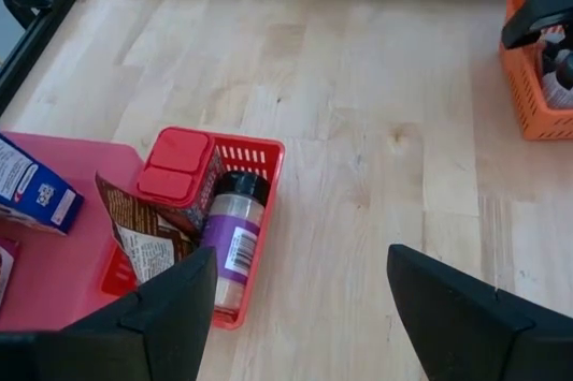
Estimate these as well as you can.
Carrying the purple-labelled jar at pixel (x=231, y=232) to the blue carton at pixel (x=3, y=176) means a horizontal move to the left in the frame.
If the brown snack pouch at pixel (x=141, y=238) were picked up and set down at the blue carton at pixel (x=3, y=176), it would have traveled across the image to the left.
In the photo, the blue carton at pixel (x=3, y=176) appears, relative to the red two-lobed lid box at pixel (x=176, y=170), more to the left.
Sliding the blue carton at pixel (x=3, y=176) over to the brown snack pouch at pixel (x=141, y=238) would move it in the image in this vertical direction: down.
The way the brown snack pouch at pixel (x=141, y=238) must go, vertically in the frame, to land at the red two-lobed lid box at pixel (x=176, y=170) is up.
